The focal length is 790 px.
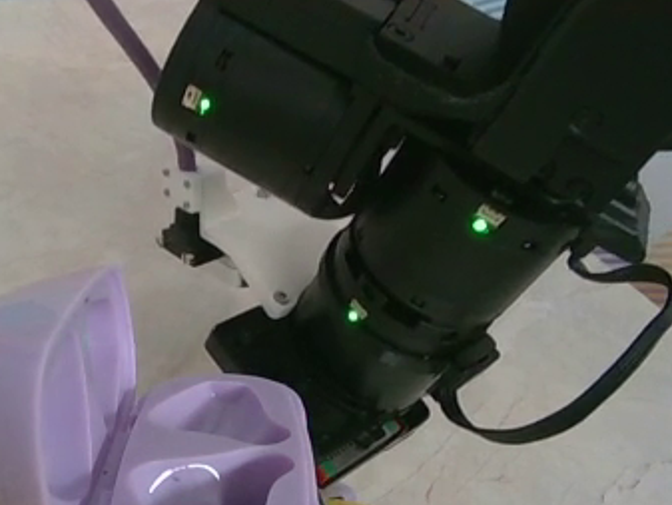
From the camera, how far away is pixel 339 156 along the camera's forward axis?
221 mm

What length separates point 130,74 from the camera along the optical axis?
562 mm

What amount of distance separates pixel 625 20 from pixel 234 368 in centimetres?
16.8

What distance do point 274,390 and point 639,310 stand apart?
1.888 ft

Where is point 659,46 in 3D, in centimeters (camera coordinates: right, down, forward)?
(6.4, -4.2, 17.0)

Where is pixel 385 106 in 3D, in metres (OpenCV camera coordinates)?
(0.013, -0.039, 0.215)

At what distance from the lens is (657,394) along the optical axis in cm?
55.6

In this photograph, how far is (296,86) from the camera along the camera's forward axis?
0.710 ft

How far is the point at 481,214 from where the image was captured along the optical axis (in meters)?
0.218

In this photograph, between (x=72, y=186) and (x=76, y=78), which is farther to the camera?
(x=76, y=78)

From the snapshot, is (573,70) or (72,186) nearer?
(573,70)

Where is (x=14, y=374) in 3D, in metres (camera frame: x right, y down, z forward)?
(-0.027, 0.010, 0.063)

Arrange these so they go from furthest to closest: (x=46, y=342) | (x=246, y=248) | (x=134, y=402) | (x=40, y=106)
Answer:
1. (x=40, y=106)
2. (x=246, y=248)
3. (x=134, y=402)
4. (x=46, y=342)

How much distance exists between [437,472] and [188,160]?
0.223 m

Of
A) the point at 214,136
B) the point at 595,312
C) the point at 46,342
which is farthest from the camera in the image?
the point at 595,312

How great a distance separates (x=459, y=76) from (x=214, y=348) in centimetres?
13.3

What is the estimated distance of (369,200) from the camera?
248 millimetres

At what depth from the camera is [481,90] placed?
0.202m

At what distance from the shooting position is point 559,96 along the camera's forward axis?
183mm

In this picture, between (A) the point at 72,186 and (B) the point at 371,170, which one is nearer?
(B) the point at 371,170

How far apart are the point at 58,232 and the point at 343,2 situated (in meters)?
0.272

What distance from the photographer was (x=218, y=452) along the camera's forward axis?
7.9cm

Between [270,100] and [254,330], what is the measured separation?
100 mm
